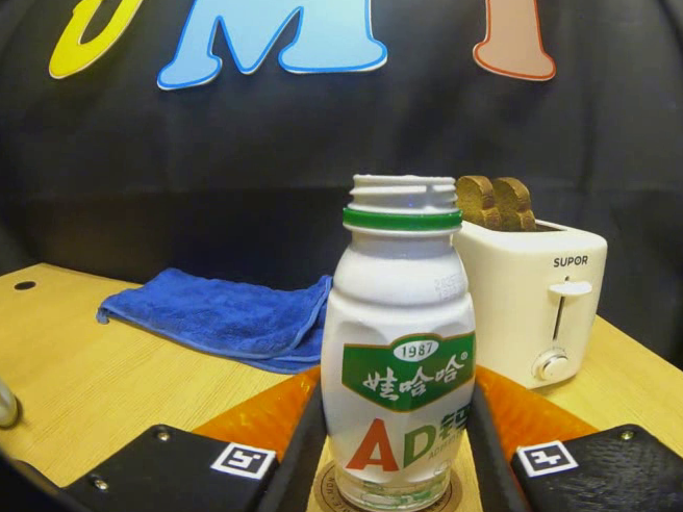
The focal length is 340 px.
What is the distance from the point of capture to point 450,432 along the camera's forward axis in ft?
0.345

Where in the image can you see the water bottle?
(399, 353)

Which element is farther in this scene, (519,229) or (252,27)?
(252,27)

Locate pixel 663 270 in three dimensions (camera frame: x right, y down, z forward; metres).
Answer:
(0.513, 0.045, 0.347)

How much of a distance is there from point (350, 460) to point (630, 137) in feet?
1.942

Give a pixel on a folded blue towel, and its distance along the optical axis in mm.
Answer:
[216, 316], 390 mm

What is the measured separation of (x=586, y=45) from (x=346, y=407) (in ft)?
2.119

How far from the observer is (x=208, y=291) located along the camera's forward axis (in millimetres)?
465

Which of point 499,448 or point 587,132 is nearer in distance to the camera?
point 499,448

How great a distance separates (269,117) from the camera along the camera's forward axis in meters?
0.408

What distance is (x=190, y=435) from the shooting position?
2.98 inches

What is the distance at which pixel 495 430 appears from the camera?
8.2 cm

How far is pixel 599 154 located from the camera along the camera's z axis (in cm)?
38.8

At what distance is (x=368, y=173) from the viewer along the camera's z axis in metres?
0.424

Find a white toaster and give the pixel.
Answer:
[538, 301]

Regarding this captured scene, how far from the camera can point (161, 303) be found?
0.416 metres

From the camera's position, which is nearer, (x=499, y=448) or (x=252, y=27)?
(x=499, y=448)

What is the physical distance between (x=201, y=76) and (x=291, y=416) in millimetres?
498

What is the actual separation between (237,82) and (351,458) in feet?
1.594

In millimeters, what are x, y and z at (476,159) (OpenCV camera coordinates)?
(183, -149, 411)
